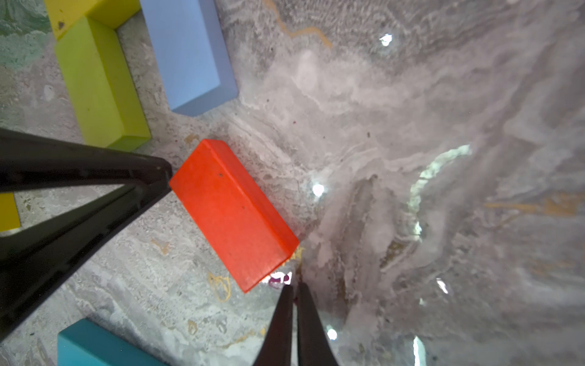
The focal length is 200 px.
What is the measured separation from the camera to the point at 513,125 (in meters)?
0.070

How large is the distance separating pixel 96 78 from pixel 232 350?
15.1 centimetres

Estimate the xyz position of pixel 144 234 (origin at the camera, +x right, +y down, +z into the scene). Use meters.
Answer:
(-0.090, 0.031, 0.124)

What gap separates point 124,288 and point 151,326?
0.029 m

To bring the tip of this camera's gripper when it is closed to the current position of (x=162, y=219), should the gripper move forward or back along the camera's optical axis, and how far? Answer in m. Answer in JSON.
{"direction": "forward", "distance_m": 0.024}

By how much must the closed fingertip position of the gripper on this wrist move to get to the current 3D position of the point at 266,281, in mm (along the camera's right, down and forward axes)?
(-14, -3, 8)

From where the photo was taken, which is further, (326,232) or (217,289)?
(217,289)

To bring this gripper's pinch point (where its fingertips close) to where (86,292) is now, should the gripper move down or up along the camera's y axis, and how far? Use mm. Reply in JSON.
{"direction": "down", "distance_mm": 24}

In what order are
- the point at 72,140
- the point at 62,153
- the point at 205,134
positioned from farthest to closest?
the point at 72,140 > the point at 205,134 > the point at 62,153

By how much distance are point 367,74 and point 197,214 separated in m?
0.092

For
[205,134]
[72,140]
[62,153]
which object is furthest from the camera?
[72,140]

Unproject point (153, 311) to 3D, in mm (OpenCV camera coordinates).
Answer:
(-87, 77, 129)

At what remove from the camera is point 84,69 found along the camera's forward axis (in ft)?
0.344

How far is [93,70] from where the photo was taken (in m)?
0.103

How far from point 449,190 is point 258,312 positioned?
0.335 ft

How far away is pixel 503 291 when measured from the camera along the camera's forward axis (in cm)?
7.5

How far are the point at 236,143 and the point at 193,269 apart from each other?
0.071 meters

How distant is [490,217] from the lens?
0.244 ft

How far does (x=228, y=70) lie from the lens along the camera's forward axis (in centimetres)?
9.1

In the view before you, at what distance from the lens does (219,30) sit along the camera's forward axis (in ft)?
0.302

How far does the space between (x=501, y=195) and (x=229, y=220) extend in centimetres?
10.3

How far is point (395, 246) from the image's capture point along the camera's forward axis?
84 mm

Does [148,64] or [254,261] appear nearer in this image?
[254,261]

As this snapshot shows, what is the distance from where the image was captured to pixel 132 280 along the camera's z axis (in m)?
0.131

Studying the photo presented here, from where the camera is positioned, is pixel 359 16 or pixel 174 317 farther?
pixel 174 317

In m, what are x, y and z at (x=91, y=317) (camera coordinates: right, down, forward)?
(-0.145, 0.092, 0.147)

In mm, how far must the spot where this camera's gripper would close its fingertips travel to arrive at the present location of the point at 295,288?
4
